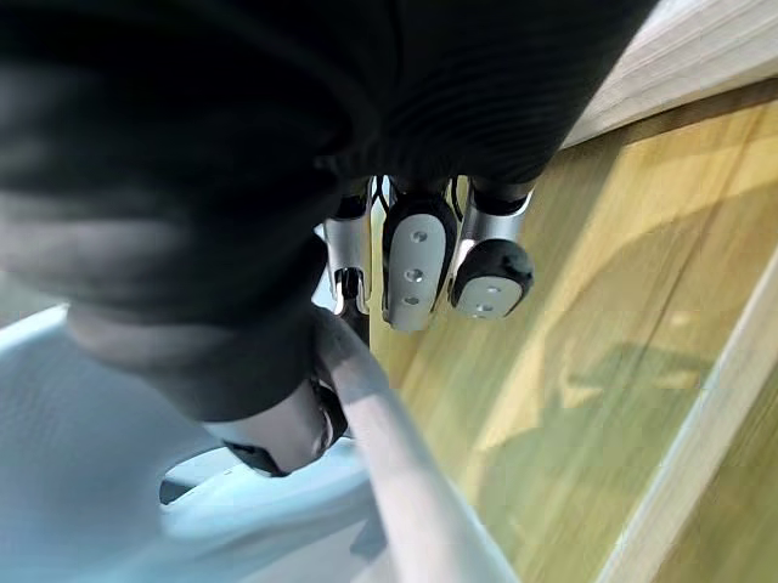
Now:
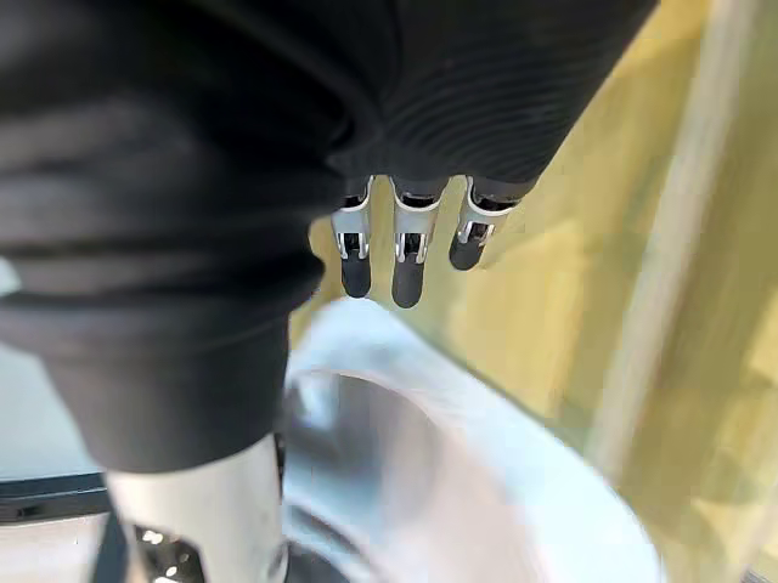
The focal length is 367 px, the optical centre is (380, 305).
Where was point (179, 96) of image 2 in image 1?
on the gripper
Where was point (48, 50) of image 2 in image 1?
on the gripper
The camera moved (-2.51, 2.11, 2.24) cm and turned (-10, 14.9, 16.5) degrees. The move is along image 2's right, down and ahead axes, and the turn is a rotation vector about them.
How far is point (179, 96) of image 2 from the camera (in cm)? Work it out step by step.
In image 1: it moves with the camera, so can't triangulate
Depth by eye ≈ 3.5 cm
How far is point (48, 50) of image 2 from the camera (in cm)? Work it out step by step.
In image 1: it moves with the camera, so can't triangulate
Depth by eye ≈ 3.0 cm
